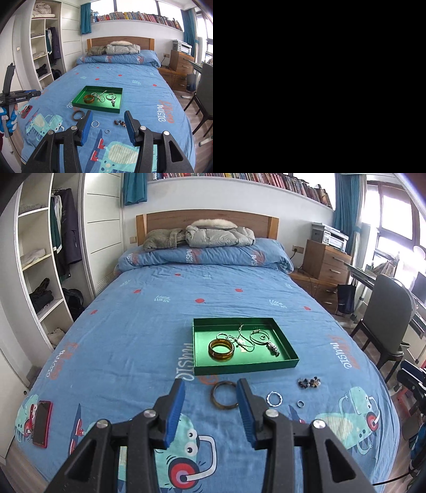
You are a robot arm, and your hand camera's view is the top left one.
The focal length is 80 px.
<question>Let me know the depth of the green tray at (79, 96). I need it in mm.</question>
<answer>555 mm</answer>
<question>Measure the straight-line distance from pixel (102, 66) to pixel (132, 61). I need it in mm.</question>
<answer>520 mm</answer>
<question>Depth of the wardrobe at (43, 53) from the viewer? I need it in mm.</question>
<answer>1024 mm</answer>
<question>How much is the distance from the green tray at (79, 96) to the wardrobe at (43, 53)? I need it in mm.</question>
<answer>1290 mm</answer>
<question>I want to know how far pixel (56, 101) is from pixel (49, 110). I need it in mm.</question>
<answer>96 mm</answer>
